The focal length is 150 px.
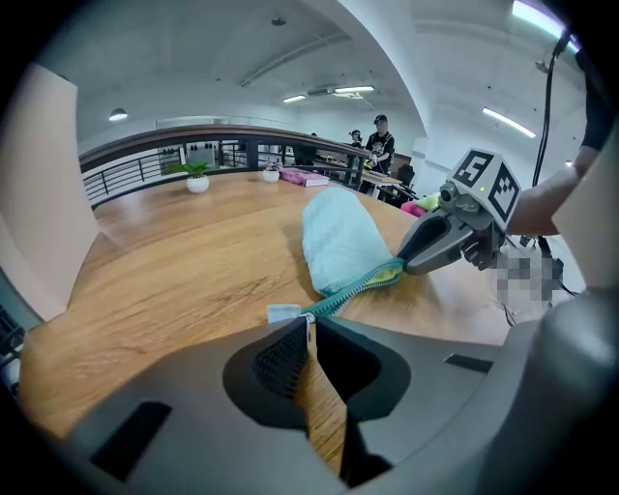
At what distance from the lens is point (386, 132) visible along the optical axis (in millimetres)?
1830

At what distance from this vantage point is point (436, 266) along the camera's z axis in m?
0.150

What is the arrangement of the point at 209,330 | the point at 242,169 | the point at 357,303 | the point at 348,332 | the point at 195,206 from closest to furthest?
the point at 348,332 < the point at 209,330 < the point at 357,303 < the point at 195,206 < the point at 242,169

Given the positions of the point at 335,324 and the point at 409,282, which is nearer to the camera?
the point at 335,324

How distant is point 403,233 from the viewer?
34.1 centimetres

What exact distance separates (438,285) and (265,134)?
0.955m

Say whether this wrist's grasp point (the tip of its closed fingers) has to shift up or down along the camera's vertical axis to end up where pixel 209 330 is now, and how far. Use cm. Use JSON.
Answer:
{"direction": "down", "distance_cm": 2.1}

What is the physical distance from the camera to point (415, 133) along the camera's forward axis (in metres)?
3.125

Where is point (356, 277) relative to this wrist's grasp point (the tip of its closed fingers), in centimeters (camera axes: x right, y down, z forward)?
(4.4, -1.7, 5.0)

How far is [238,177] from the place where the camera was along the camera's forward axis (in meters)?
0.537

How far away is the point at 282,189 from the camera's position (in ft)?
1.489

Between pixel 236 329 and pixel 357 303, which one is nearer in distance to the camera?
pixel 236 329

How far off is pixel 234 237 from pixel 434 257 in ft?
0.916

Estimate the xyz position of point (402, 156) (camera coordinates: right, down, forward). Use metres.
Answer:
(2.879, -2.809, 3.701)

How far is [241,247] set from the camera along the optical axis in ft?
0.645

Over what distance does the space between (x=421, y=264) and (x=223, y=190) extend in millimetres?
493

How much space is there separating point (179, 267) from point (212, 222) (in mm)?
115

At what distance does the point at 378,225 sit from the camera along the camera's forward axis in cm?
34.7

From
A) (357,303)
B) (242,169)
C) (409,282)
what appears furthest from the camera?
(242,169)

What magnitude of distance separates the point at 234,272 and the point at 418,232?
0.260 m

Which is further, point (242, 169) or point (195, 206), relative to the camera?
point (242, 169)

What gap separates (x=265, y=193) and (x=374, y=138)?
258.3 cm

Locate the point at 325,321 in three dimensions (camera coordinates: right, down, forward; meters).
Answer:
(0.011, 0.054, 0.097)

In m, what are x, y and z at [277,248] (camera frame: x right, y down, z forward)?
(-0.048, 0.005, 0.207)

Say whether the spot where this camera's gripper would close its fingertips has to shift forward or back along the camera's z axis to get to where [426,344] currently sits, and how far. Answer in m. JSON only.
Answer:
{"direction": "back", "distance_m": 0.062}

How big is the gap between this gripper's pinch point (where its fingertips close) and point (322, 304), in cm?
2.6

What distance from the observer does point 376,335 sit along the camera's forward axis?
2.65 inches
